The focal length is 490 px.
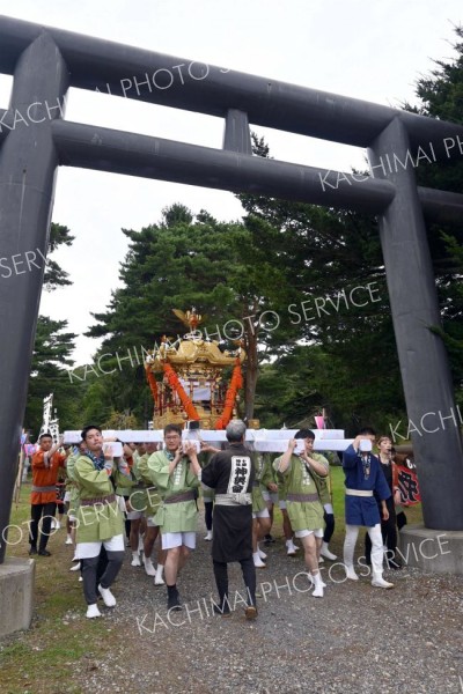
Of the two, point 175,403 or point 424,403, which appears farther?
point 175,403

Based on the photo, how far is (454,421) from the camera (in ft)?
18.7

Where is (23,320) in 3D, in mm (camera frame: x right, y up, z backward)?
(-1886, 236, -4457)

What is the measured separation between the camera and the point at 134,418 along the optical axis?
24234 mm

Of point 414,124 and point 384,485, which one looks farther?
point 414,124

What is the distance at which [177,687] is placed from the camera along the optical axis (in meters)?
3.01

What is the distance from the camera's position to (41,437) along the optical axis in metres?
6.91

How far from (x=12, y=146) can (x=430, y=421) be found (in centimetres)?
527

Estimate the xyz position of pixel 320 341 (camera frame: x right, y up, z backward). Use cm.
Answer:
(144, 8, -797)

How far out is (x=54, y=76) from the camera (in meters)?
4.93

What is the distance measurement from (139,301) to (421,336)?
688 inches

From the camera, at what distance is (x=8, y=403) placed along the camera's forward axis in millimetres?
4289

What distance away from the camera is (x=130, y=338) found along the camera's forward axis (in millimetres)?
21562

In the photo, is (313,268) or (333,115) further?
(313,268)

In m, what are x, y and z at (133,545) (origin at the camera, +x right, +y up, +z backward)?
(-1.25, -2.53, -6.25)

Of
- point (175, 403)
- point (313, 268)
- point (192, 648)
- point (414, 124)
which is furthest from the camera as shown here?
point (175, 403)

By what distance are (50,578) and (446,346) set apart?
5.31 m

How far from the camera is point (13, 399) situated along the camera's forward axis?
4320 millimetres

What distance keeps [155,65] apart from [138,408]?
20.6 meters

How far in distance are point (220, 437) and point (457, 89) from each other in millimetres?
5264

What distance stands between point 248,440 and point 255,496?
3.68 feet

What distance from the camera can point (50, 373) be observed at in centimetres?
2161

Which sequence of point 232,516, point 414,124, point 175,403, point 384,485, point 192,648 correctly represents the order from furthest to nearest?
point 175,403 → point 414,124 → point 384,485 → point 232,516 → point 192,648
